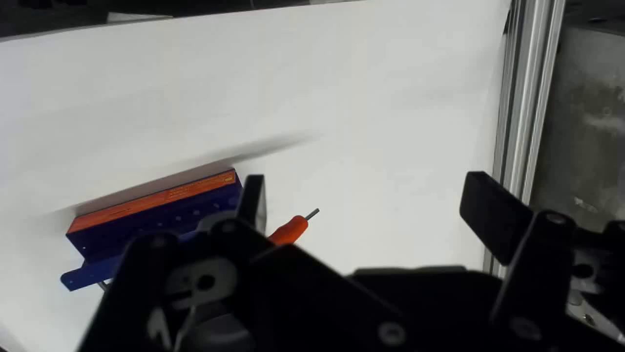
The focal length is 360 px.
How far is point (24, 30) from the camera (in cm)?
34.4
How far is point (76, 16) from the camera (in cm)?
35.0
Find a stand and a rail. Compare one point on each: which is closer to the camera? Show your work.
Stand: at (151, 215), depth: about 43.1 cm
Rail: at (524, 98), depth: about 53.2 cm
Depths: 43.1 < 53.2
Answer: stand
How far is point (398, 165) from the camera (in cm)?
55.4
